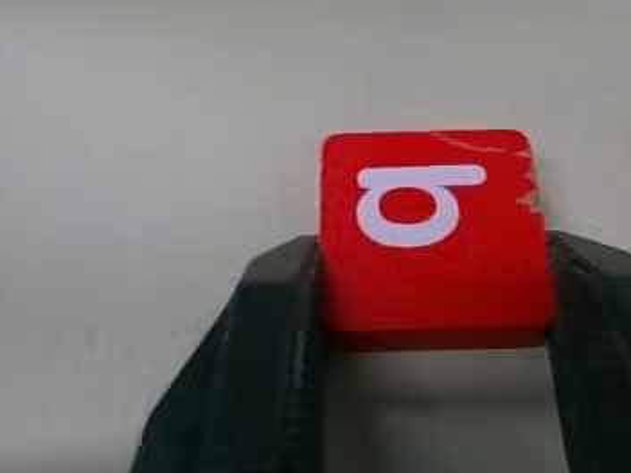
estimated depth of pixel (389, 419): 93mm
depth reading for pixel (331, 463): 90mm
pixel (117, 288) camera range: 102mm
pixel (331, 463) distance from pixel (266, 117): 54mm
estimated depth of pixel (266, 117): 114mm
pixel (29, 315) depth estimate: 100mm
